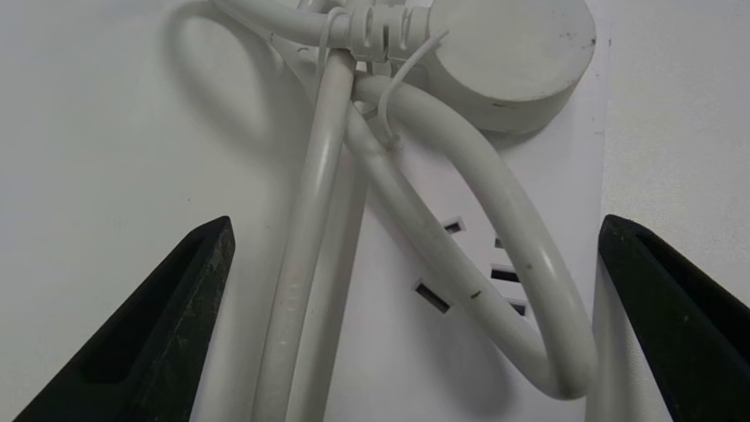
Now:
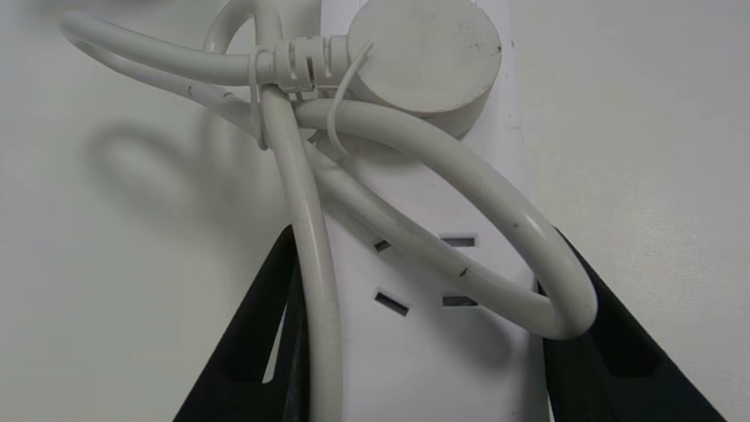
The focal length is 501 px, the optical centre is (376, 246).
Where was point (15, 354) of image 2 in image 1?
out of view
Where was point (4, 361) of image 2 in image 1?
out of view
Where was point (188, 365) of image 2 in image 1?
hidden
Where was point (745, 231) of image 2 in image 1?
out of view
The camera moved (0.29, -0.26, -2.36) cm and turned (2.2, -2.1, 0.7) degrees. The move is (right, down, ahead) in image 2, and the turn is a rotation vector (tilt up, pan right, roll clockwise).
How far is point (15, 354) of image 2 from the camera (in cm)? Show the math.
Same point in image 1: out of view, so can't triangulate
Depth ≈ 16.6 cm
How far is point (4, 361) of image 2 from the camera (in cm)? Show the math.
Same point in image 1: out of view, so can't triangulate
Depth ≈ 16.6 cm
